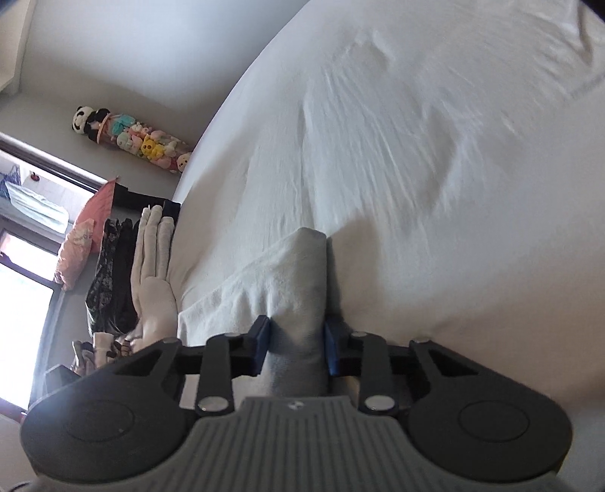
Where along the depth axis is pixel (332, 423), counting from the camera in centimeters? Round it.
about 5 cm
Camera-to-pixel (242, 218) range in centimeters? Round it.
about 31 cm
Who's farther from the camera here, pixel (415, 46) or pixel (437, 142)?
pixel (415, 46)
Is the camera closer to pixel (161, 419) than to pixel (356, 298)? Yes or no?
yes
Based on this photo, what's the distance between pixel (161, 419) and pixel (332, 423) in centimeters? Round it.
about 4 cm
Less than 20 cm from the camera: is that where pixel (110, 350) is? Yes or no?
no
